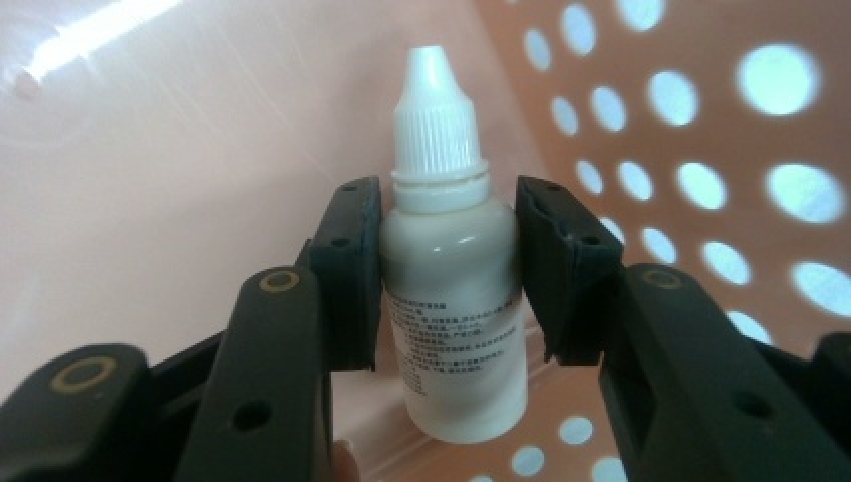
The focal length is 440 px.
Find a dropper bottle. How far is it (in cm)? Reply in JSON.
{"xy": [450, 270], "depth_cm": 8.8}
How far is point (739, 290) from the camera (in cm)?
7.1
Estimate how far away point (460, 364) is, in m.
0.09
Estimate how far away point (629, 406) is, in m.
0.07
